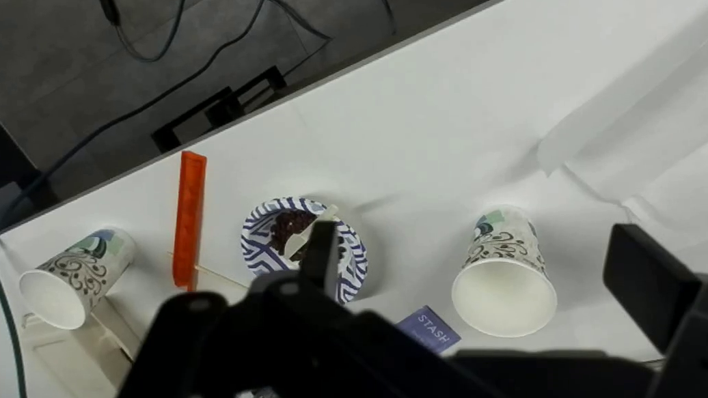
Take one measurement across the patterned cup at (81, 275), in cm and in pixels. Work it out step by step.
Real size ≈ 7.6 cm
Endpoints: (66, 249), (97, 302)
Size in the image = sqrt((97 - 66)^2 + (302 - 249)^2) = 61 px
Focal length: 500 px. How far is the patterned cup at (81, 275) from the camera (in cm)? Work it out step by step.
Distance = focal length * real size / size in the image = 500 * 7.6 / 61 = 62.3 cm
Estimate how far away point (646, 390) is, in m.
0.083
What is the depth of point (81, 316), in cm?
58.6
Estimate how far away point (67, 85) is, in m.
1.659
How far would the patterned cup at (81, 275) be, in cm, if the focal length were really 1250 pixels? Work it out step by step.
Distance = focal length * real size / size in the image = 1250 * 7.6 / 61 = 155.7 cm
